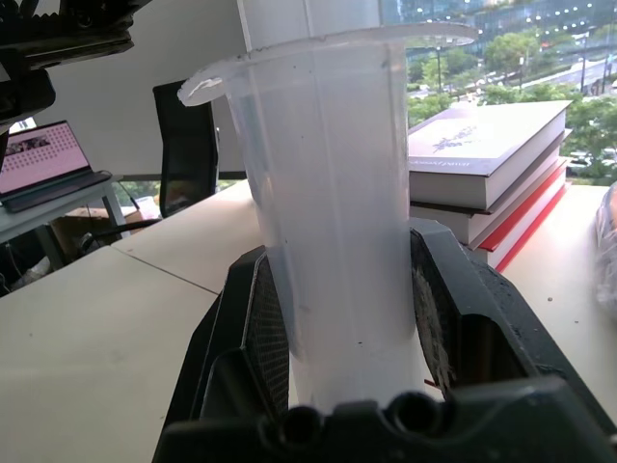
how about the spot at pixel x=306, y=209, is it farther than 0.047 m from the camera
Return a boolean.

True

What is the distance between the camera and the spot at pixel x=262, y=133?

0.076 m.

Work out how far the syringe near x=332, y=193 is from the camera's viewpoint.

0.077 m.

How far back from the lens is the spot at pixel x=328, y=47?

0.067 m.

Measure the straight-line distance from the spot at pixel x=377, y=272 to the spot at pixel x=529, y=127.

0.370 m.

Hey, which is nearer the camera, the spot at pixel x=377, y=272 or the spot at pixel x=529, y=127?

The spot at pixel x=377, y=272.

